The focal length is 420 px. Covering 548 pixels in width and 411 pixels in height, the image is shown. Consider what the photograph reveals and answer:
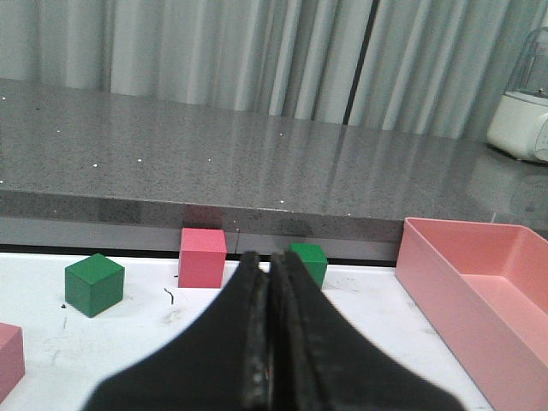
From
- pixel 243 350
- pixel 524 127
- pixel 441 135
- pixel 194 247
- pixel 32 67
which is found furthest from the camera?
pixel 441 135

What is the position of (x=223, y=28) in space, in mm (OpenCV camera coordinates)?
(-138, -430, 1150)

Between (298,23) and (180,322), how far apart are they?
0.925 m

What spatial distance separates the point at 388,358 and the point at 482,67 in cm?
142.2

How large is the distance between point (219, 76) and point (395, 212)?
0.707 meters

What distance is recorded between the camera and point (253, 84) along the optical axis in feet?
3.978

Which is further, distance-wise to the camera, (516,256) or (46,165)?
(516,256)

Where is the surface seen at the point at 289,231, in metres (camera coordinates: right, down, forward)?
(0.024, 0.070, 0.653)

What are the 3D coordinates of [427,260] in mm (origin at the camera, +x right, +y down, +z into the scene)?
(219, 106, 605)

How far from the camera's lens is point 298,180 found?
2.527 ft

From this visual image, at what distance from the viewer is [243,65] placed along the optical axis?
116.5 cm

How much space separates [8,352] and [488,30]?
1.382 meters

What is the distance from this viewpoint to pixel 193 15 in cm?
109.3

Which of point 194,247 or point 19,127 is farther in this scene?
point 19,127

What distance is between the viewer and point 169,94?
1188 millimetres

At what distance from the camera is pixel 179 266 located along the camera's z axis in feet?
1.853

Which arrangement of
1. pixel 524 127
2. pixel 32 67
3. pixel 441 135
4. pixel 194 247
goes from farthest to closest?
pixel 441 135
pixel 524 127
pixel 32 67
pixel 194 247

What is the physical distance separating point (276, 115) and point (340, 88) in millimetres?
208

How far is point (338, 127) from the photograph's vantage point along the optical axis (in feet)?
4.116

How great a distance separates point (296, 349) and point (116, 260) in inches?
22.91

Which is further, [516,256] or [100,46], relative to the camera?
[100,46]

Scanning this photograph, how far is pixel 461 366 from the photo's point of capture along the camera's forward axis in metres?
0.523

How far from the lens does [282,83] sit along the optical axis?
121.7 cm
